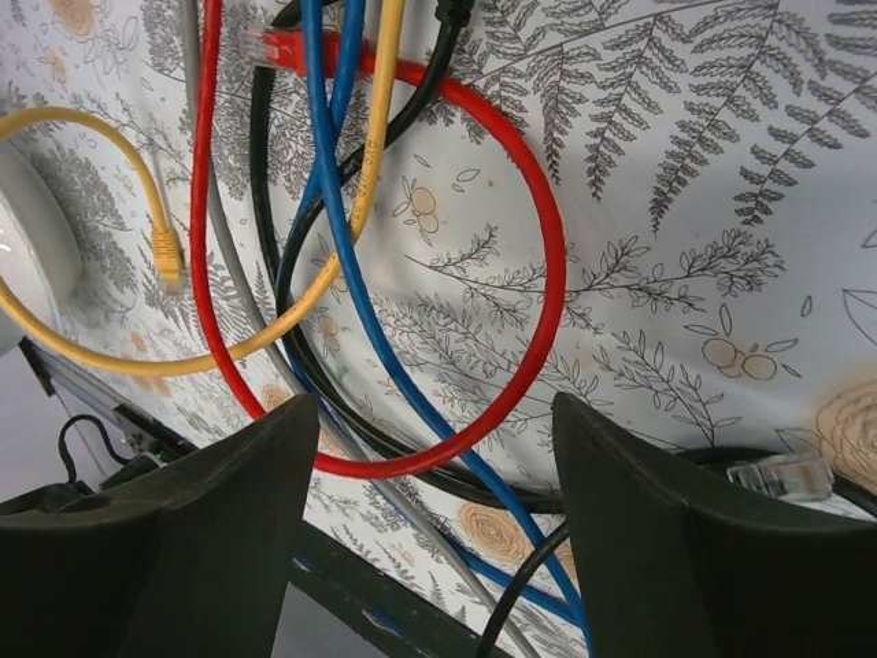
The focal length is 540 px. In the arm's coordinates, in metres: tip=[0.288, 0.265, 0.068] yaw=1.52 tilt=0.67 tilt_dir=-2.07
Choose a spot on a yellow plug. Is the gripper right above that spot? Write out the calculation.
Yellow plug: pixel (166, 243)
Spot straight below the gripper: (526, 319)
Gap right in the picture ≈ -0.212 m
Gap up in the picture ≈ -0.023 m (measured parallel to the ground, though from here the point appears above the landing spot)
Picture right, in the arm's axes = (cos(yaw), sin(yaw)) = (cos(1.52), sin(1.52)) = (0.051, 0.999)
Picture up, in the arm's axes = (-sin(yaw), cos(yaw)) = (-0.999, 0.051)
Move = gap right × picture right + gap up × picture up = -0.212 × (0.051, 0.999) + (-0.023) × (-0.999, 0.051) = (0.012, -0.213) m
New position = tip + move = (0.288, 0.265) + (0.012, -0.213) = (0.300, 0.052) m
Distance to move = √(0.012² + (-0.213)²) = 0.213 m
Lined up (within 0.02 m)? 0.213 ≥ 0.02, so no
